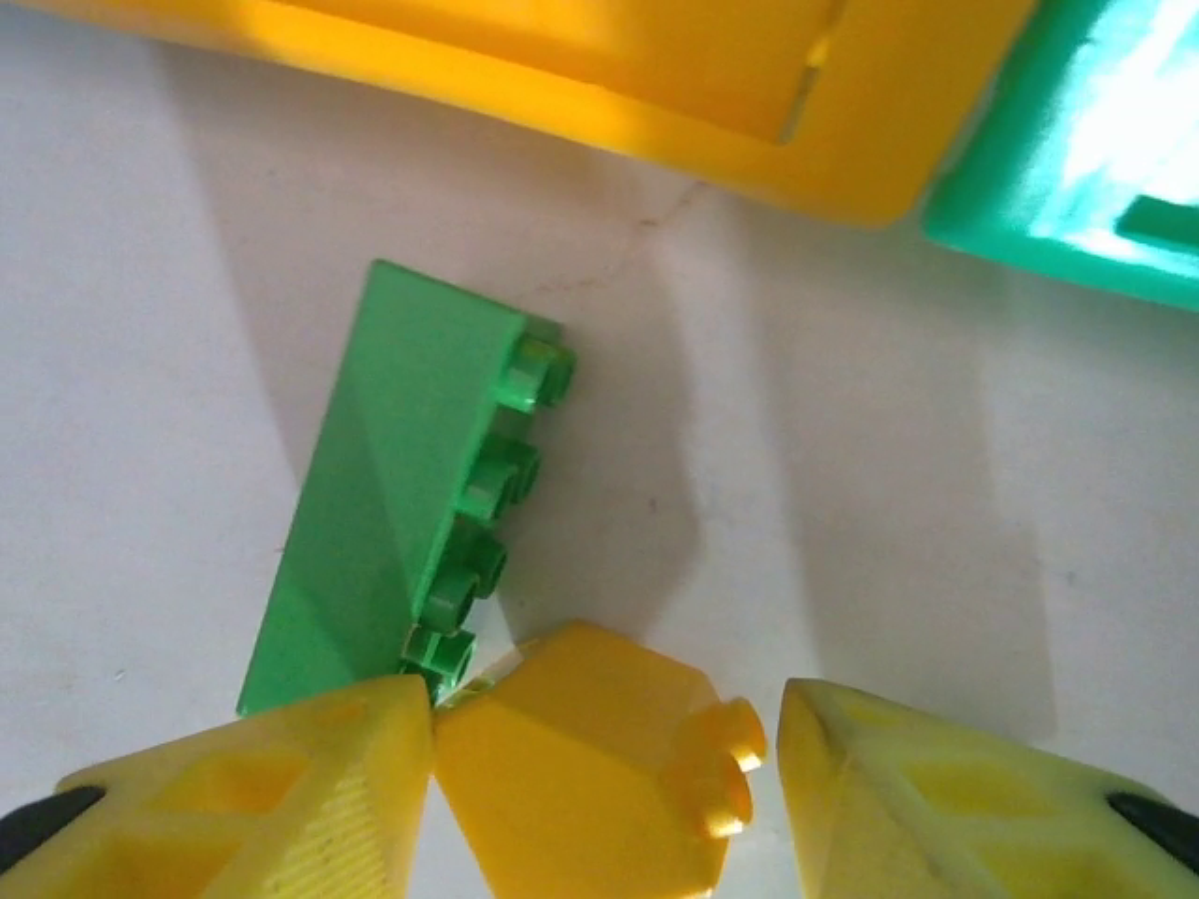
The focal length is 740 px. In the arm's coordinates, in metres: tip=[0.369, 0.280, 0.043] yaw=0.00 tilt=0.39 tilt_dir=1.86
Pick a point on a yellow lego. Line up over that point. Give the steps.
Yellow lego: at (589, 768)
Where the gripper would land: (606, 712)
Error right in the image ~ -0.001 m
Error up in the image ~ -0.003 m
Image right, in the arm's axes = (cos(yaw), sin(yaw)) = (cos(0.00), sin(0.00)) = (1.000, 0.000)
Image up, in the arm's axes = (-sin(yaw), cos(yaw)) = (0.000, 1.000)
Move = error right * image right + error up * image up = -0.001 * (1.000, 0.000) + (-0.003) * (0.000, 1.000) = (-0.001, -0.003) m
Target = tip + move = (0.369, 0.280) + (-0.001, -0.003) = (0.368, 0.277) m
Distance to move = sqrt((-0.001)**2 + (-0.003)**2) = 0.003 m
Lined up already (within 0.02 m)? 0.003 < 0.02, so yes
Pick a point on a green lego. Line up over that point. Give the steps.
Green lego: at (422, 457)
Where the gripper would land: (606, 712)
Error right in the image ~ -0.022 m
Error up in the image ~ 0.033 m
Image right, in the arm's axes = (cos(yaw), sin(yaw)) = (cos(0.00), sin(0.00)) = (1.000, 0.000)
Image up, in the arm's axes = (-sin(yaw), cos(yaw)) = (0.000, 1.000)
Move = error right * image right + error up * image up = -0.022 * (1.000, 0.000) + 0.033 * (0.000, 1.000) = (-0.022, 0.033) m
Target = tip + move = (0.369, 0.280) + (-0.022, 0.033) = (0.347, 0.313) m
Distance to move = sqrt((-0.022)**2 + 0.033**2) = 0.040 m
Lined up already (within 0.02 m)? 0.040 >= 0.02, so no
